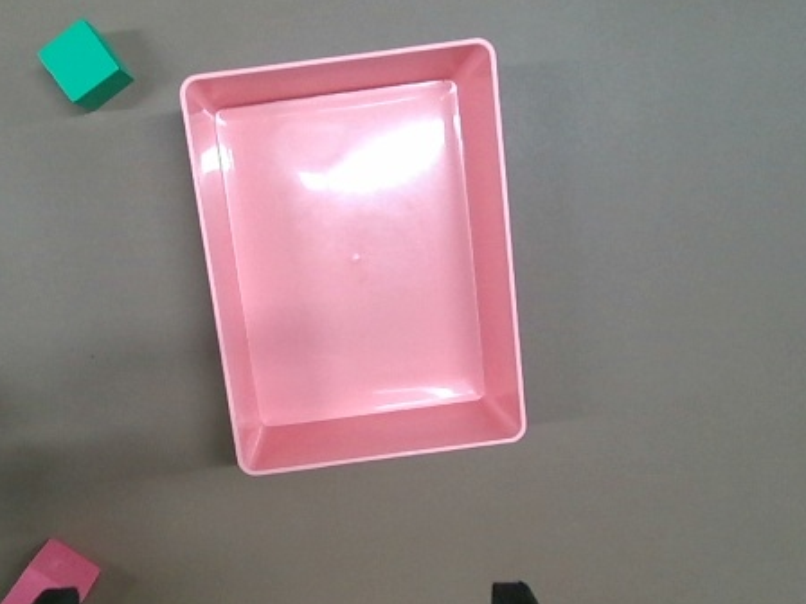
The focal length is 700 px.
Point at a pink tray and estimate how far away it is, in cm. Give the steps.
Position in the image: (351, 171)
Edges: (336, 59), (386, 455)
Apparent size = √((386 - 336)² + (455 - 59)²) = 399 px
Real size ≈ 32.5 cm
Distance = focal length · real size / apparent size = 700 · 32.5 / 399 = 57.0 cm
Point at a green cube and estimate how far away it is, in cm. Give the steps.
Position in the image: (80, 58)
Edges: (59, 87), (109, 47)
Apparent size = √((109 - 59)² + (87 - 47)²) = 64 px
Real size ≈ 5.2 cm
Distance = focal length · real size / apparent size = 700 · 5.2 / 64 = 56.9 cm
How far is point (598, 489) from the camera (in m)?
0.695
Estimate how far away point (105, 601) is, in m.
0.708
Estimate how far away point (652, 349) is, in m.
0.669
